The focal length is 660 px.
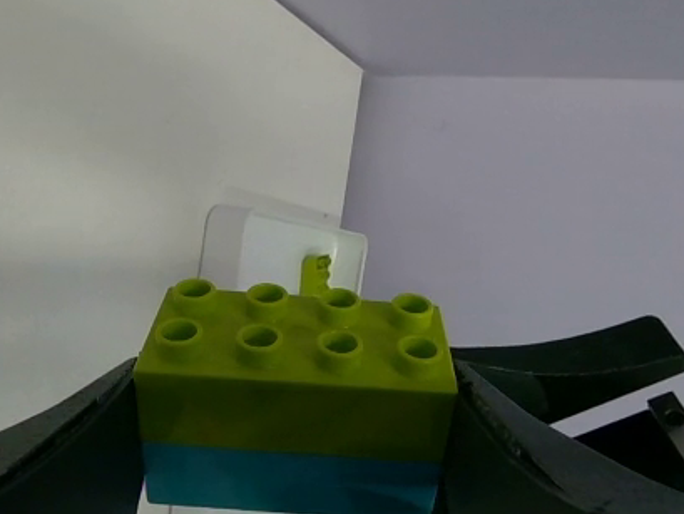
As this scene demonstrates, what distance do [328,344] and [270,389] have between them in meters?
0.016

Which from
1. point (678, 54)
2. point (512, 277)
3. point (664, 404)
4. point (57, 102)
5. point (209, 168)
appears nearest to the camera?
point (664, 404)

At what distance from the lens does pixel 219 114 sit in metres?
0.582

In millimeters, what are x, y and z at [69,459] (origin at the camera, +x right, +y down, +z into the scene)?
(-39, 29, 92)

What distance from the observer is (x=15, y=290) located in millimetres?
413

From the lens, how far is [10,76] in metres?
0.393

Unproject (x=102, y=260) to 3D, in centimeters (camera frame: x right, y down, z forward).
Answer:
(-17.6, 0.3, 47.7)

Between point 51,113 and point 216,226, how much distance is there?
0.614 feet

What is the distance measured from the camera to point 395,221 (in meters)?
0.843

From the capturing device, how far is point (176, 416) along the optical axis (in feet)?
0.410

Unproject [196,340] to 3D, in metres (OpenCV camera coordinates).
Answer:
(-0.028, 0.016, 0.126)

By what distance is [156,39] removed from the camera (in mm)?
500

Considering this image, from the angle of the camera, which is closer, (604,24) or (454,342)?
(604,24)

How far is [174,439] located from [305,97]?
0.619 metres

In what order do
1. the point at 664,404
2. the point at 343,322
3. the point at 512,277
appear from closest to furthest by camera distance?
the point at 343,322, the point at 664,404, the point at 512,277

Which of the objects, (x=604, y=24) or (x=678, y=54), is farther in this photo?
(x=678, y=54)

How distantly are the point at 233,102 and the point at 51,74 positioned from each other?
201mm

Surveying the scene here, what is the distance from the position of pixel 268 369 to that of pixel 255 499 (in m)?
0.032

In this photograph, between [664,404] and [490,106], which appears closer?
[664,404]

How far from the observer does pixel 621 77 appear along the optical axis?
0.737m

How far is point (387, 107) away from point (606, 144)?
10.62 inches

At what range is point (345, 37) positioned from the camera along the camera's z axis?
2.406 feet

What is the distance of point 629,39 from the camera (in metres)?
0.632
